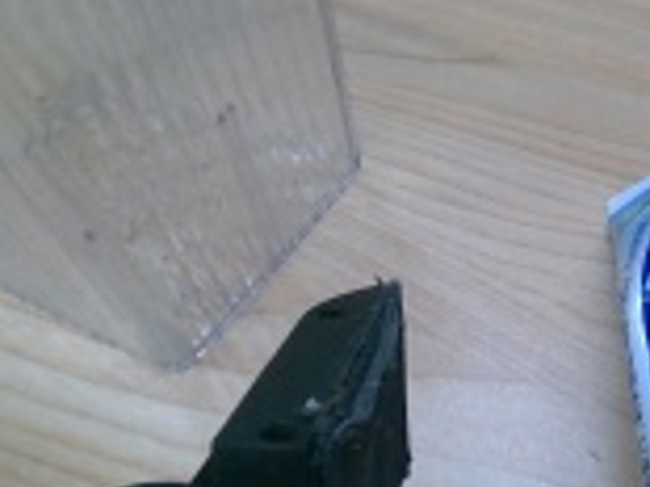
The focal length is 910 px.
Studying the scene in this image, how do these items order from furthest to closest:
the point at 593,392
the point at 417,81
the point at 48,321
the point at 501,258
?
the point at 417,81 > the point at 48,321 > the point at 501,258 > the point at 593,392

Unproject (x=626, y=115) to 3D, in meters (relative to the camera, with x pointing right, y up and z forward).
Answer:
(0.084, 0.037, 0.249)

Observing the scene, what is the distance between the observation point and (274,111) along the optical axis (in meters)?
0.22

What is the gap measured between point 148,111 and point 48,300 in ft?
0.23

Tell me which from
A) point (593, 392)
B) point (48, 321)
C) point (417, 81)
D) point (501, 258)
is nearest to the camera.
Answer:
point (593, 392)

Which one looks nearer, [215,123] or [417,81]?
[215,123]

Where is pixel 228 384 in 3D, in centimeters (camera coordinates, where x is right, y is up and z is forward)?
(-2.2, -3.3, 22.2)

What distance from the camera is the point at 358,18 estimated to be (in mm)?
300

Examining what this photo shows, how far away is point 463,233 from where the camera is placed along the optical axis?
235mm

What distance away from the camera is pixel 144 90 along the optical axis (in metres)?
0.18

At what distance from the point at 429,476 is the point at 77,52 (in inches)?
4.14

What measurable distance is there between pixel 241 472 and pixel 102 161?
0.385ft

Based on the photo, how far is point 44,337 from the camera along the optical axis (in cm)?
24.4

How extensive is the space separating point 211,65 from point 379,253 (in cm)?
6.7

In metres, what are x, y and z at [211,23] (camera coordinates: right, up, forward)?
(-0.020, 0.042, 0.190)

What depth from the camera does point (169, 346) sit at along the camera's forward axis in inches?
8.71

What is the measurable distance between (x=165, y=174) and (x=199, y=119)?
13 millimetres

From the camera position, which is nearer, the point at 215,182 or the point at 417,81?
the point at 215,182

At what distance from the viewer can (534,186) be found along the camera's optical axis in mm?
239

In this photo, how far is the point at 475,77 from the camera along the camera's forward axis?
0.27m

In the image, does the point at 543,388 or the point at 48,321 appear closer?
the point at 543,388

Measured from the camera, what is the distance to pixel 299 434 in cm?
7.5
